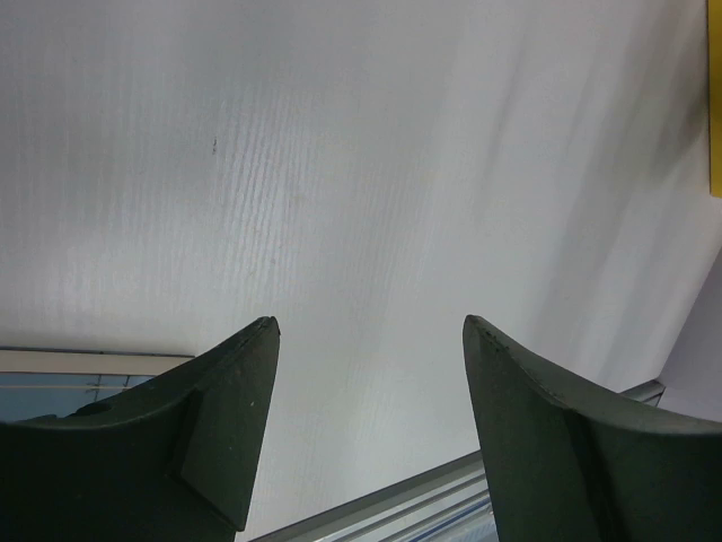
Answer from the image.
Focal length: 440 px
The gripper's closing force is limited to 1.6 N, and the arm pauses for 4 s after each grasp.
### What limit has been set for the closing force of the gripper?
1.6 N

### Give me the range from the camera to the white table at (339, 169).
24.0 cm.

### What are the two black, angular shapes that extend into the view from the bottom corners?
They are the fingers of the gripper to which the camera is attached.

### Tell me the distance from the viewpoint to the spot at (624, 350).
58.6 cm.

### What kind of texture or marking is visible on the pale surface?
The pale surface shows a fine, streaky grain of roughly parallel lines.

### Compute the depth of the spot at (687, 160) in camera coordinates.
47.4 cm.

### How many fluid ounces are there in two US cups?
There are 16 US fluid ounces in two US cups.

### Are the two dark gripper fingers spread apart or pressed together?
The two gripper fingers are spread apart.

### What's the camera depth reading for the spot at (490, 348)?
11.4 cm.

